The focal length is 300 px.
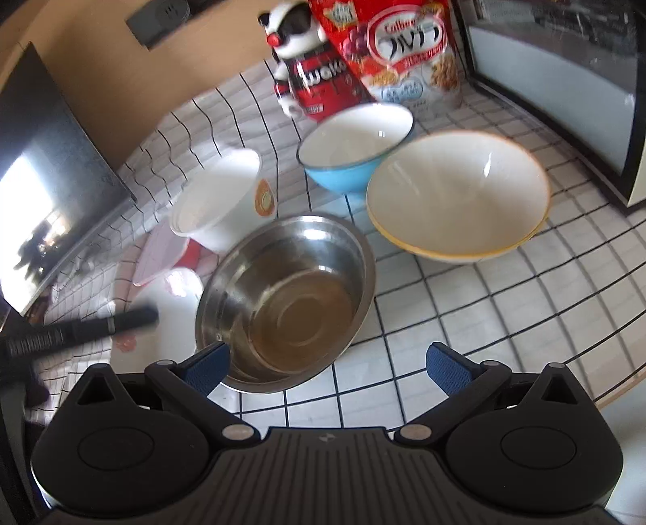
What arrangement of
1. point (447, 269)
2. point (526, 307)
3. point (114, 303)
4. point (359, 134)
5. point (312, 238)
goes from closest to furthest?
point (526, 307) → point (447, 269) → point (312, 238) → point (359, 134) → point (114, 303)

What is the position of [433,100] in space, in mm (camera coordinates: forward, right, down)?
(369, 156, -251)

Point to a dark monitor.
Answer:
(48, 177)

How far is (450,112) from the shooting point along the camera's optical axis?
0.390 meters

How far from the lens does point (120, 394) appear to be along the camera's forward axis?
60 millimetres

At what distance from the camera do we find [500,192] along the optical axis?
0.227 metres

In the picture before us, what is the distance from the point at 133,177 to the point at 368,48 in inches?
19.52

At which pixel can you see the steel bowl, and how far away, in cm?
(286, 294), 30.3 cm

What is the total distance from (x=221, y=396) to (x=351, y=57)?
1.444 ft

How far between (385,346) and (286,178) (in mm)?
314

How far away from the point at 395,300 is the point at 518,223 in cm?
12.4

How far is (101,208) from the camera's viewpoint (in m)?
0.452

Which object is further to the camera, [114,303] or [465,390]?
[114,303]

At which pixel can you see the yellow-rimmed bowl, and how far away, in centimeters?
(456, 194), 25.6 centimeters

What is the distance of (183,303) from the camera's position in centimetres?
35.9

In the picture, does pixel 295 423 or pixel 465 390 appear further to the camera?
pixel 295 423

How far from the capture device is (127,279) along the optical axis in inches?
16.87

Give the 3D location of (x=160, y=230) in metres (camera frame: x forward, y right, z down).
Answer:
(0.477, -0.298, -0.075)

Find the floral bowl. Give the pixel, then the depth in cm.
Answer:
[169,323], 36.2 cm

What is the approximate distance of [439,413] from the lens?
6.2cm

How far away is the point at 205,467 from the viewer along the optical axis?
4.3cm
